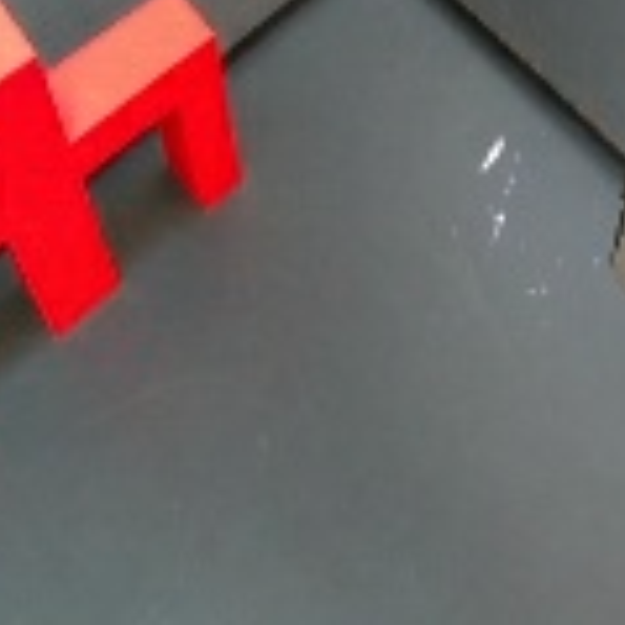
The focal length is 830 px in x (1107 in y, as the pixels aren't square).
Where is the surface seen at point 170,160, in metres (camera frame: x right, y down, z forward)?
(-0.062, -0.051, 0.371)

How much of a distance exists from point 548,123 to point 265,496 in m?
0.183

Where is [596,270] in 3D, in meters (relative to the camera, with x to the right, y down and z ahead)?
(0.120, -0.013, 0.338)

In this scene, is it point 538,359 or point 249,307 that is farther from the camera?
point 249,307

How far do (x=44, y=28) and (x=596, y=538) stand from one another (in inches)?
10.82

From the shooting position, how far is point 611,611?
0.280 meters

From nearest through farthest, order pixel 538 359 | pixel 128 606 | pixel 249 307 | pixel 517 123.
1. pixel 128 606
2. pixel 538 359
3. pixel 249 307
4. pixel 517 123

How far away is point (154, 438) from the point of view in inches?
12.83

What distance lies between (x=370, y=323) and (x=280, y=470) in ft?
0.192

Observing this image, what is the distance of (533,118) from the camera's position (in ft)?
1.232

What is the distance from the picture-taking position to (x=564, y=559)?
29.0cm

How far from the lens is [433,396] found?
0.321m

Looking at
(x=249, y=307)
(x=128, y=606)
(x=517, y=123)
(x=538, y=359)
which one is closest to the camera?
(x=128, y=606)

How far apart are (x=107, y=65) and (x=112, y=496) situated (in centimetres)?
12.1

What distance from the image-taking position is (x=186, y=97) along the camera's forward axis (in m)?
0.327

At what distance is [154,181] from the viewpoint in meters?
0.380

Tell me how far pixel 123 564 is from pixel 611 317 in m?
0.200

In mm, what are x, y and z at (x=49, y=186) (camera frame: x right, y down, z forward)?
(-94, -35, 306)

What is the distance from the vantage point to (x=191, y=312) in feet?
1.144

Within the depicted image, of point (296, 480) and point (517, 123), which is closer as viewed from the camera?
point (296, 480)

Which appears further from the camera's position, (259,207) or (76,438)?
(259,207)

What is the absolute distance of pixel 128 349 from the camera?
0.344 meters

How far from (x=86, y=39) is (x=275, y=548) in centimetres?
18.9
